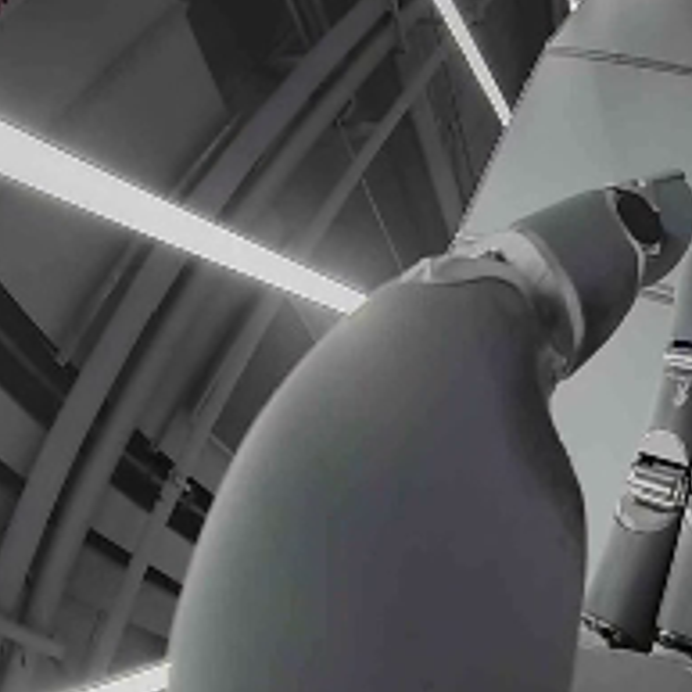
<question>Which one's further back, point 313,224 or point 417,202? Answer in a sentence.</question>
<answer>Of point 313,224 and point 417,202, the camera is farther from point 417,202.</answer>
<question>Distance, point 163,514 to point 600,145? Answer in a sentence.</question>
<answer>The segment joining point 163,514 and point 600,145 has a length of 2.20 m.</answer>
<question>In this picture, how far from the camera is point 360,134? Answer in a sentence.</question>
<answer>The distance from the camera to point 360,134 is 2.61 m.</answer>
<question>Would you say point 600,145 or point 191,306 is farther from the camera? Answer in a sentence.</question>
<answer>Of point 600,145 and point 191,306, the one with the larger depth is point 191,306.</answer>
